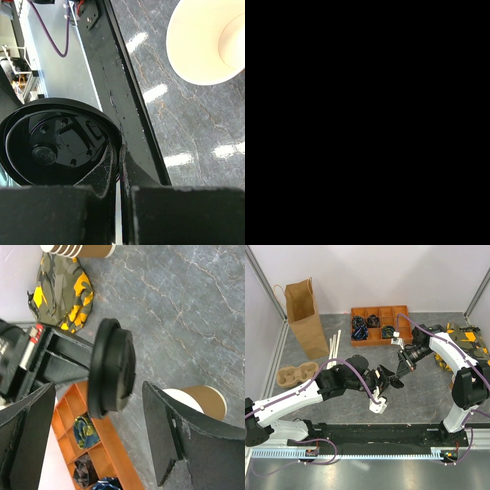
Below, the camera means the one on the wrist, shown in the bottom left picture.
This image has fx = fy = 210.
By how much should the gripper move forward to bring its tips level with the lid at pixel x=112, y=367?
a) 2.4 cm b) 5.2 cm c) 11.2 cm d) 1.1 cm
d) 1.1 cm
